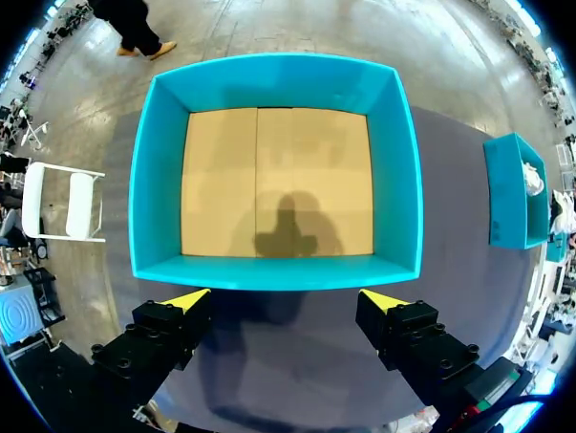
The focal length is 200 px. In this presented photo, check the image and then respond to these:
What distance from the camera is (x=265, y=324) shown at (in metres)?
0.343

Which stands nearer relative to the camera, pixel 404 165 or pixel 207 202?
pixel 404 165

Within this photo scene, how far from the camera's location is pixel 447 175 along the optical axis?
353 millimetres

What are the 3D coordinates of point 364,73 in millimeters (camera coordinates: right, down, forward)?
(112, -209, 226)

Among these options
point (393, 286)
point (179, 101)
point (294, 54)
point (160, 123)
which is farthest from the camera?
point (393, 286)

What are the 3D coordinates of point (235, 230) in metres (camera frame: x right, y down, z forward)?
(-0.090, 0.025, 0.339)

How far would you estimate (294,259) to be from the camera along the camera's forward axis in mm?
326

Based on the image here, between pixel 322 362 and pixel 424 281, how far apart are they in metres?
0.280

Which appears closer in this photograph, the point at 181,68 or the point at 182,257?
the point at 181,68

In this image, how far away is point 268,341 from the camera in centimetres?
34.3

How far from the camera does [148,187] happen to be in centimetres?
23.7

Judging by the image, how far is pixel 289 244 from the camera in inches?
13.41

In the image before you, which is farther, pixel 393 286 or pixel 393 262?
pixel 393 286

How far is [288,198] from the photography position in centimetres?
34.2

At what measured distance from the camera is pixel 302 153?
1.124 ft

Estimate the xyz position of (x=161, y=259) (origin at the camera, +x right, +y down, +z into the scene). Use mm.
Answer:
(-198, 67, 268)

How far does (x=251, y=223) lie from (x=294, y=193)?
0.089 metres

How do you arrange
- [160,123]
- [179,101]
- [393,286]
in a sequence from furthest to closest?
[393,286]
[179,101]
[160,123]

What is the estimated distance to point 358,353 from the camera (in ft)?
1.136

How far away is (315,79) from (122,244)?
1.650 ft

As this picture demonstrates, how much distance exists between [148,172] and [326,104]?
319 millimetres

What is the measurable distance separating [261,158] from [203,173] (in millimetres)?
108

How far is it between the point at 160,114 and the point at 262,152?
19.0 centimetres
